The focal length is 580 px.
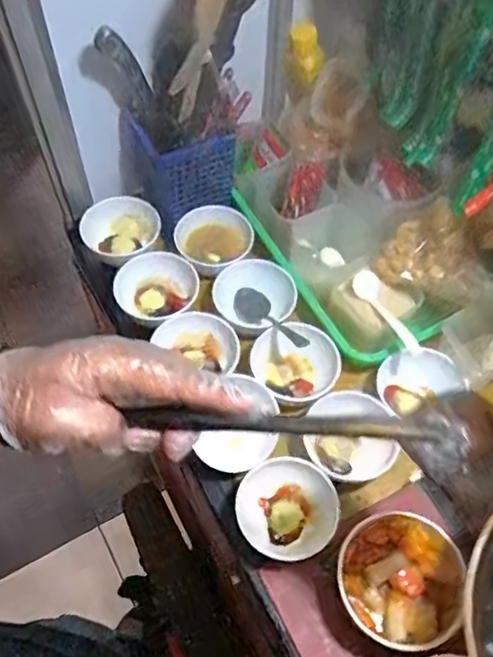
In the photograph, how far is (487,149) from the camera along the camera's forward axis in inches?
19.54

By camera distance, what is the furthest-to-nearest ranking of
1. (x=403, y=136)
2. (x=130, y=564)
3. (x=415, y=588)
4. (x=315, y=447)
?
(x=130, y=564) → (x=403, y=136) → (x=315, y=447) → (x=415, y=588)

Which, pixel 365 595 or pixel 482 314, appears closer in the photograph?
pixel 365 595

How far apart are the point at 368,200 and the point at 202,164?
208 mm

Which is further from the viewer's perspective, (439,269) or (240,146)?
(240,146)

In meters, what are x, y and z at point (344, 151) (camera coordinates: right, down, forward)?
(0.119, -0.214, 0.710)

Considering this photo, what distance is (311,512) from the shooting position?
0.556 metres

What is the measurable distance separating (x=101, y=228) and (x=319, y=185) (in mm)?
275

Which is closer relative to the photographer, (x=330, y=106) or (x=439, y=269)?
(x=439, y=269)

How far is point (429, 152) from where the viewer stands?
0.689 metres

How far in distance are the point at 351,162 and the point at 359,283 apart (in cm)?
17.9

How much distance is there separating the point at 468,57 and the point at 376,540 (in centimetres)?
50.6

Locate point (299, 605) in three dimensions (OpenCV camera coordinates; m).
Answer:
(0.049, 0.256, 0.525)

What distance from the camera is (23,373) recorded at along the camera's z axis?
333mm

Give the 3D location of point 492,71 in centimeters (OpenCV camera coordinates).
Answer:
(26.4, -27.5, 62.8)

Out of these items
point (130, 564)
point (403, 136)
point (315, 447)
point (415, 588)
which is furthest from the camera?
point (130, 564)

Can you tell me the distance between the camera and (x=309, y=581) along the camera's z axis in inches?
20.80

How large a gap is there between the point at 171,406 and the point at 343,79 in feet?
1.620

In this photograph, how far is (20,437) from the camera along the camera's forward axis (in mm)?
329

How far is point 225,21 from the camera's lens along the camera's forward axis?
1.855 ft

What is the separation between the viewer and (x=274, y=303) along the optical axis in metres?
0.689

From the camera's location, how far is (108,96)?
0.646m

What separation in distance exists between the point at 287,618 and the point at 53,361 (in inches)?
13.69
